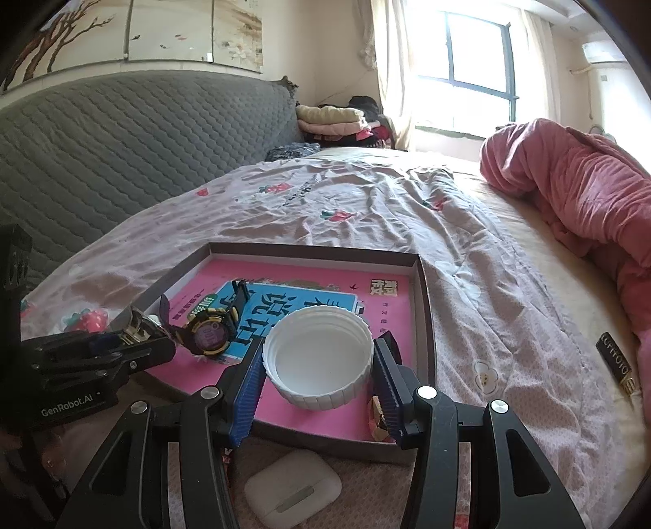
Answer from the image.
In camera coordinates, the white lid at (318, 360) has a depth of 0.110 m.
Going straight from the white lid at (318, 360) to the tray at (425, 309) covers 0.139 m.
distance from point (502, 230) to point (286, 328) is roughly 0.530 m
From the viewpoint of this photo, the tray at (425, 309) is 0.211 m away.
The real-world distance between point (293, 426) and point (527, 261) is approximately 0.444 m.
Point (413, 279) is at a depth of 0.282 m.
